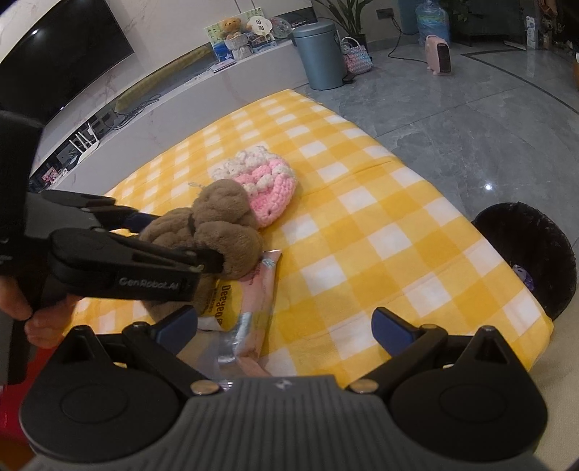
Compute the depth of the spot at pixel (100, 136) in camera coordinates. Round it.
Approximately 5 ft
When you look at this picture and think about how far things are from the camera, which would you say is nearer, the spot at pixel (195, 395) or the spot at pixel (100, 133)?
The spot at pixel (195, 395)
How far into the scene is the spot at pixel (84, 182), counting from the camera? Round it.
Approximately 5 ft
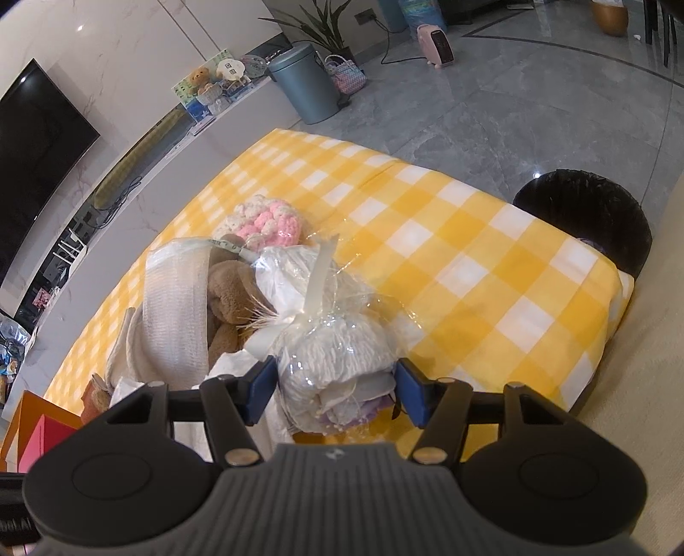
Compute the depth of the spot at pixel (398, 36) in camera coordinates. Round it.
Approximately 6 ft
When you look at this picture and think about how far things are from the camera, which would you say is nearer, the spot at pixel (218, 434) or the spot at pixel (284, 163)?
The spot at pixel (218, 434)
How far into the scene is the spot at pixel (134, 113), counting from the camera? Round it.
Approximately 4 ft
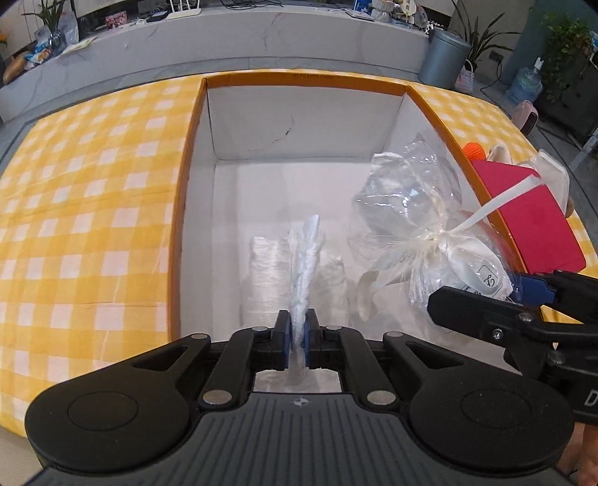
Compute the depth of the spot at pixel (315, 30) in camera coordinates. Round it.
Approximately 4 ft
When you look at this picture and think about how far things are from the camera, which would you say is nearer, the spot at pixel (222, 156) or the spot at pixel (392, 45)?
The spot at pixel (222, 156)
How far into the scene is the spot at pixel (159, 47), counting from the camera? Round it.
Approximately 4 ft
